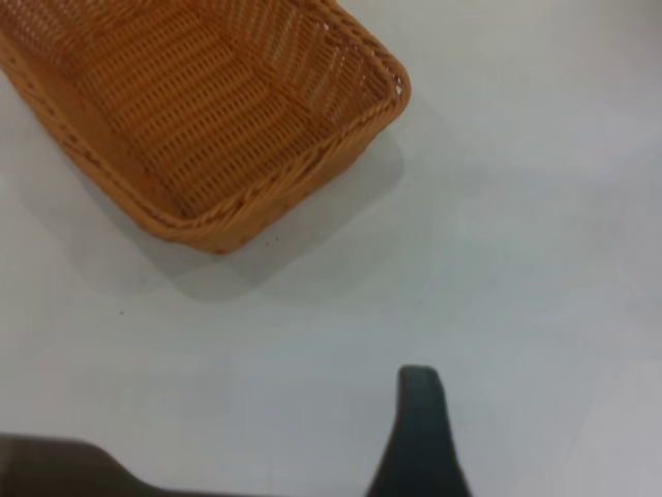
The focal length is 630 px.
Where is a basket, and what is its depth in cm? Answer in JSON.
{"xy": [208, 113], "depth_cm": 49.8}
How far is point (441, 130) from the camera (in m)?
0.51
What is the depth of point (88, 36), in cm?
52.4
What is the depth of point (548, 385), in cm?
42.3
